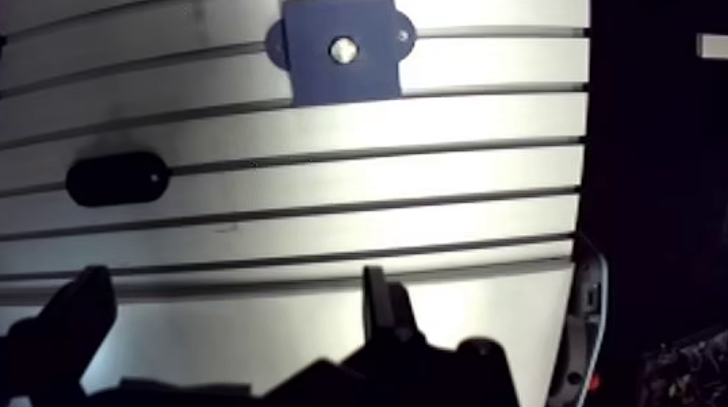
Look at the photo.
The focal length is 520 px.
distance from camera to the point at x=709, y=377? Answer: 168.0 cm
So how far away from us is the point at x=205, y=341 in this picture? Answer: 50.4 cm
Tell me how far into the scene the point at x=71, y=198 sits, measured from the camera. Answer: 44.2 cm
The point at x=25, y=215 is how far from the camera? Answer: 44.5 cm
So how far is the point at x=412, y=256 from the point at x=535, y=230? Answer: 12.4 cm
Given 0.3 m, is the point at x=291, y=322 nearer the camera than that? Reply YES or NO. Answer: NO
